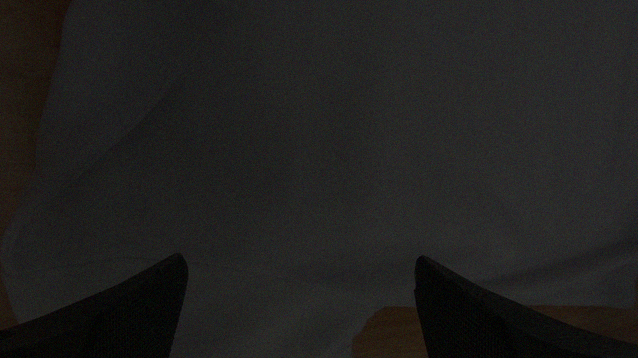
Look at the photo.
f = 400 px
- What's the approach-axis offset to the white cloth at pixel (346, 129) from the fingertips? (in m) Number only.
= 0.084
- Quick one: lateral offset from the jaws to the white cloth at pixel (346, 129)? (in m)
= right 0.023
